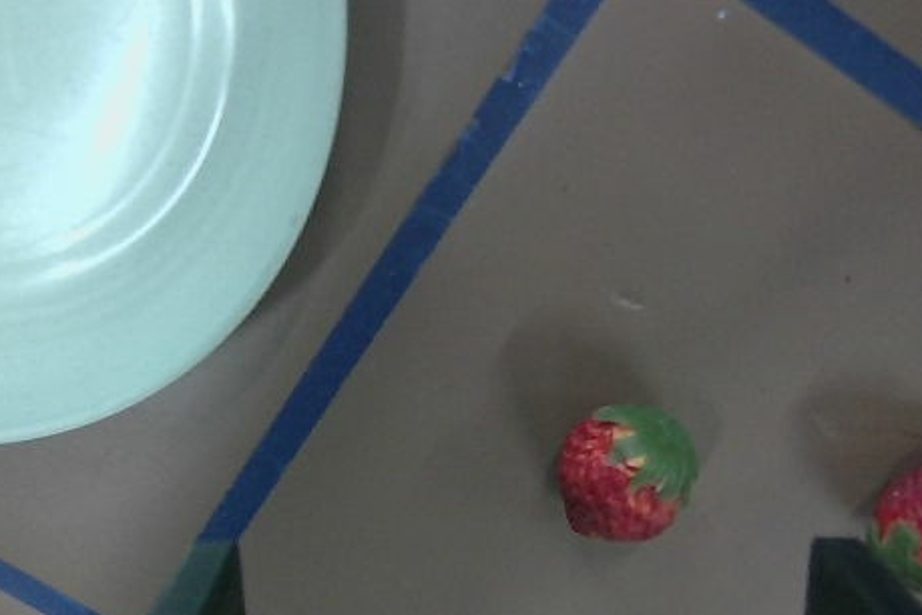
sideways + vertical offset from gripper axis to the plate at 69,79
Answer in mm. left 99 / up 84
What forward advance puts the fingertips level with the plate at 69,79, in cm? 6.7
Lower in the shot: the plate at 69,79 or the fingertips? the fingertips
